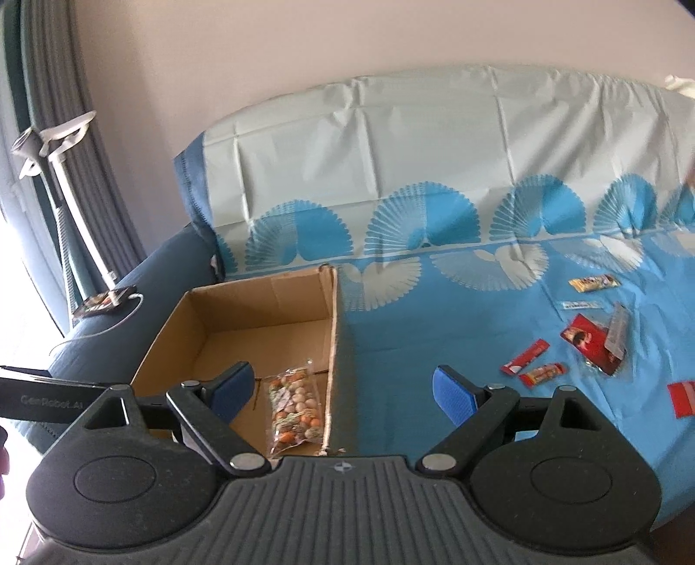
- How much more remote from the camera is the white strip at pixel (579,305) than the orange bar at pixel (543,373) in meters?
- 0.087 meters
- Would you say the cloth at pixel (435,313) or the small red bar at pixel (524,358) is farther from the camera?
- the cloth
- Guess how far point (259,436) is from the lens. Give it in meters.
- 0.392 meters
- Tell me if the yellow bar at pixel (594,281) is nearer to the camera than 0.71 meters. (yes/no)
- yes
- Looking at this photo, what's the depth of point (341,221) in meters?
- 0.742 meters
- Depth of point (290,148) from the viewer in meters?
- 0.699 meters
